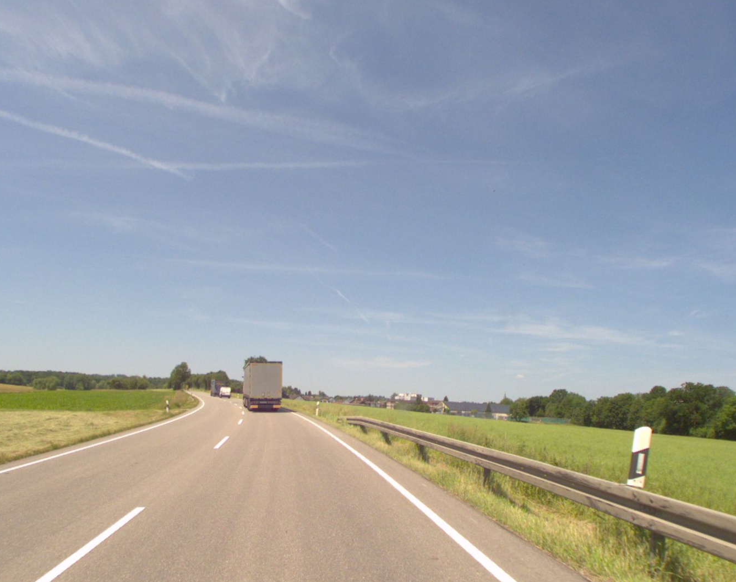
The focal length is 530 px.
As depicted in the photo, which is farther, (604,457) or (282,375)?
(282,375)

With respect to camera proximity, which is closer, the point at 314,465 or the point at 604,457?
the point at 314,465

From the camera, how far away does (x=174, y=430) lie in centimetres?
2106

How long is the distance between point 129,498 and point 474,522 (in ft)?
16.1

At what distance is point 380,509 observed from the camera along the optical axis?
6.68 m

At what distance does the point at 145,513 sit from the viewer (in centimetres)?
619

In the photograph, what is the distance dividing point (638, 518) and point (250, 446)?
38.7ft

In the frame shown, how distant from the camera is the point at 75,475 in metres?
9.18

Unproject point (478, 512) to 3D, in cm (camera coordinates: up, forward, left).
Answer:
(-272, 654, -136)

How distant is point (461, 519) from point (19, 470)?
906 cm

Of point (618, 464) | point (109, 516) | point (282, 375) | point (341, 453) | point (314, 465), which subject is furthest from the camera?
point (282, 375)

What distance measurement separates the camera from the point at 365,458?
12.0m

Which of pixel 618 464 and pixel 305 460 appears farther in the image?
pixel 618 464

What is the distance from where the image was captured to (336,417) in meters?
26.0

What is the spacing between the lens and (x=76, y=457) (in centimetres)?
1191

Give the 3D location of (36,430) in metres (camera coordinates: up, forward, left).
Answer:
(-7.38, 26.43, 18.32)

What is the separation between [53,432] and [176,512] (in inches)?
1059

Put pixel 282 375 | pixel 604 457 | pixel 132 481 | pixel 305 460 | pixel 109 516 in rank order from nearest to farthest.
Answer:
pixel 109 516 → pixel 132 481 → pixel 305 460 → pixel 604 457 → pixel 282 375

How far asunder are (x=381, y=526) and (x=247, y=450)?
8.74 metres

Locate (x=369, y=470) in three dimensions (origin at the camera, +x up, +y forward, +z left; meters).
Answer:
(-3.46, 10.15, -0.02)

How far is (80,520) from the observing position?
5.78 meters

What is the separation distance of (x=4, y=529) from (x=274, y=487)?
12.8 feet

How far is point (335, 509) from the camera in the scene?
21.8 ft
